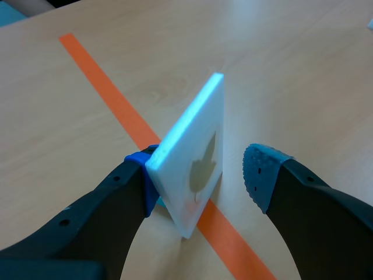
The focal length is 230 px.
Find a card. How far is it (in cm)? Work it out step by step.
Position in the image: (195, 151)
Endpoints: (165, 205), (224, 87)
Size in pixels = sqrt((224 - 165)**2 + (205 - 87)**2) = 132 px
Real size ~ 7.3 cm
Distance from the camera = focal length * real size / size in pixels = 230 * 7.3 / 132 = 12.7 cm
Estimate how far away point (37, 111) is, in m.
0.240
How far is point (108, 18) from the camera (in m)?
0.351
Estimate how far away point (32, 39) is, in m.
0.327
